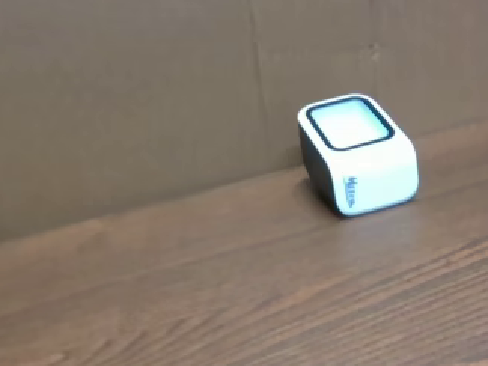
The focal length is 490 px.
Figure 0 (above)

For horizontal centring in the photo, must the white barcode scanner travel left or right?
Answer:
left
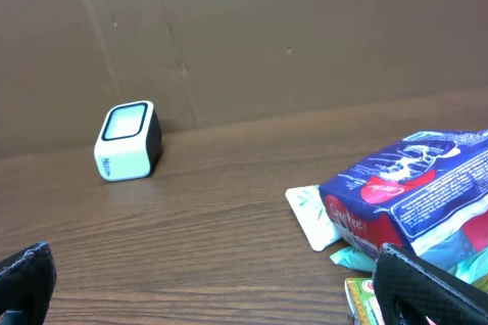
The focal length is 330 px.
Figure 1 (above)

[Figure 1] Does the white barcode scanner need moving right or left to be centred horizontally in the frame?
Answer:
right
